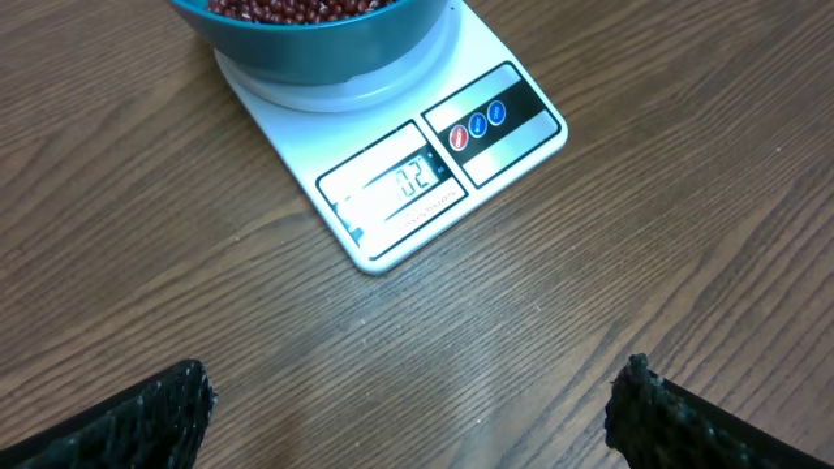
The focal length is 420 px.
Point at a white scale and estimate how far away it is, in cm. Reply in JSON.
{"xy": [404, 142], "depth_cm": 24.3}
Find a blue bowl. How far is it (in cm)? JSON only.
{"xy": [305, 54], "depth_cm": 18.3}
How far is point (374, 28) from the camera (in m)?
0.18
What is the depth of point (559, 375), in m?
0.23
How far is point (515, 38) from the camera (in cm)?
29.1
